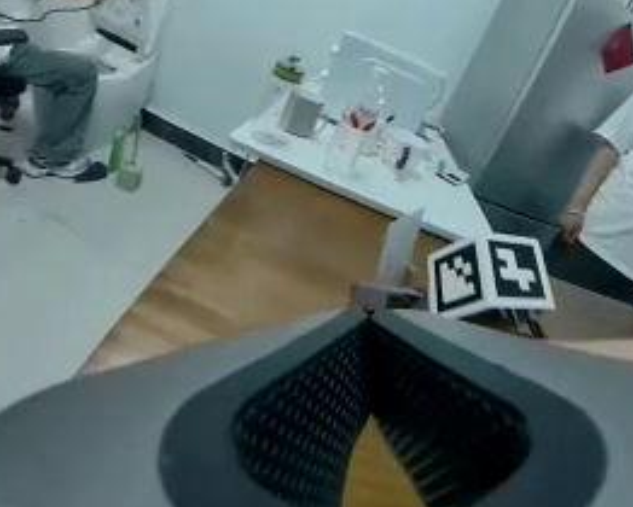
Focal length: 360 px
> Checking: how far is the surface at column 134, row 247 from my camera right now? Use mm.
Approximately 1419 mm
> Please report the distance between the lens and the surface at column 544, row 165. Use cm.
Approximately 114.9 cm
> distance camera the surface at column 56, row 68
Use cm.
Approximately 113.7 cm
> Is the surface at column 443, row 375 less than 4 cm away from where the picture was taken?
No
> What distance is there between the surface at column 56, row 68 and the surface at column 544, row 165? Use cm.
Approximately 188.4 cm
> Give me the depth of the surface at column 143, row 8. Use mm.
Approximately 1495 mm
